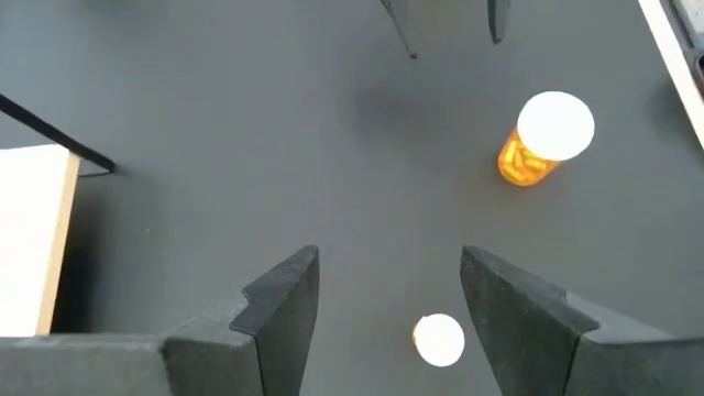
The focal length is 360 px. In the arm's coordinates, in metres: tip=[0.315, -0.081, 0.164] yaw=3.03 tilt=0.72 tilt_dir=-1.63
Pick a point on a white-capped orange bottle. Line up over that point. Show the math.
White-capped orange bottle: pixel (551, 136)
Going straight down, the gripper lands at: (379, 309)
Offset right in the picture ≈ 0.113 m
Offset up in the picture ≈ 0.100 m
Picture right, in the arm's axes = (cos(yaw), sin(yaw)) = (cos(3.03), sin(3.03)) = (-0.994, 0.111)
Picture up, in the arm's axes = (-sin(yaw), cos(yaw)) = (-0.111, -0.994)
Move = offset right × picture right + offset up × picture up = 0.113 × (-0.994, 0.111) + 0.100 × (-0.111, -0.994) = (-0.123, -0.087) m
Target = tip + move = (0.315, -0.081) + (-0.123, -0.087) = (0.192, -0.168) m
Distance to move = √((-0.123)² + (-0.087)²) = 0.151 m
Lined up to begin with (within 0.02 m)? 0.151 ≥ 0.02, so no
